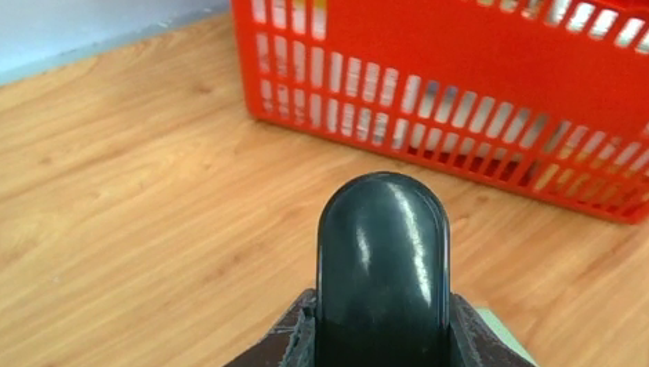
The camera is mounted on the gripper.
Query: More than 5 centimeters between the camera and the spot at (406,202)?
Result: yes
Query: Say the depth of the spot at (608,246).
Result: 51.9 centimeters
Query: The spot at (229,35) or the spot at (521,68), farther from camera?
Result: the spot at (229,35)
